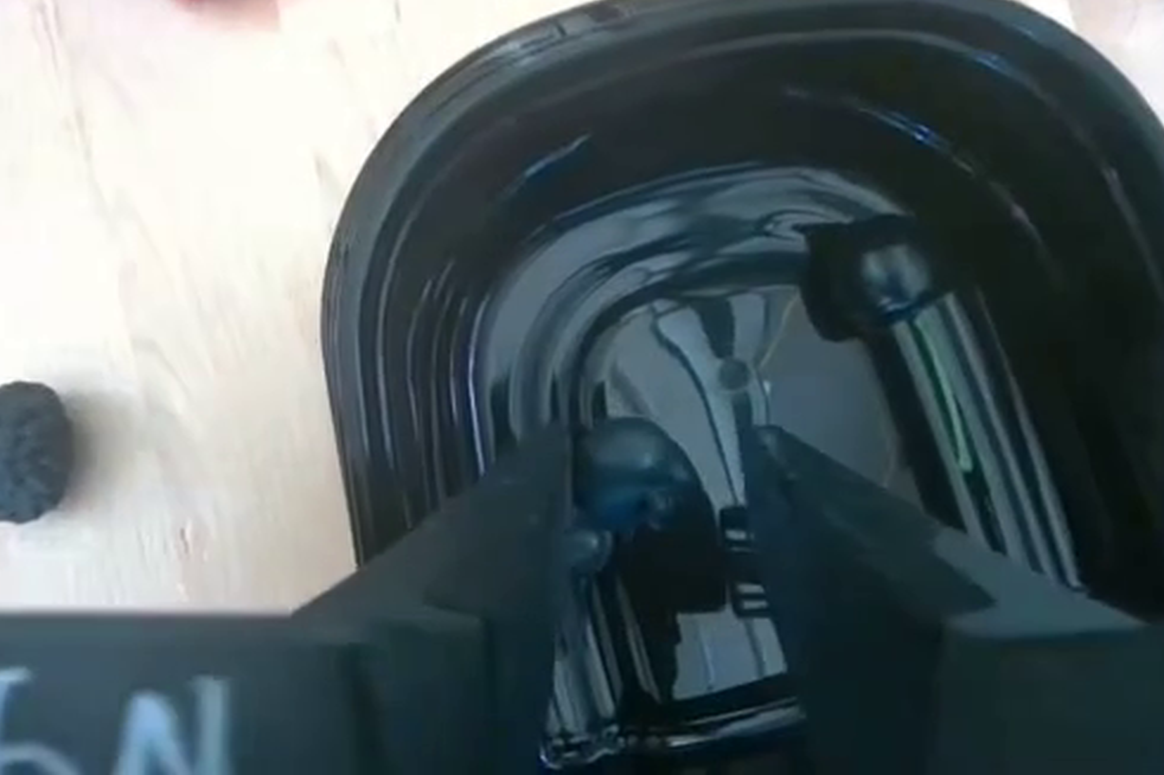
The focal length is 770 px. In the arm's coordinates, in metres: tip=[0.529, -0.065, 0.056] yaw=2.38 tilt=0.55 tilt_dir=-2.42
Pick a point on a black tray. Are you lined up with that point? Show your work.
Black tray: pixel (406, 233)
Spot straight below the gripper: (625, 483)
Offset right in the image: about -0.040 m
Offset up in the image: about 0.039 m
Image right, in the arm's axes = (cos(yaw), sin(yaw)) = (cos(2.38), sin(2.38)) = (-0.724, 0.690)
Image up, in the arm's axes = (-sin(yaw), cos(yaw)) = (-0.690, -0.724)
Move = offset right * image right + offset up * image up = -0.040 * (-0.724, 0.690) + 0.039 * (-0.690, -0.724) = (0.002, -0.056) m
Goal = tip + move = (0.529, -0.065) + (0.002, -0.056) = (0.531, -0.121) m
Distance to move = sqrt(0.002^2 + (-0.056)^2) = 0.056 m
Lined up (within 0.02 m)? 0.056 >= 0.02, so no
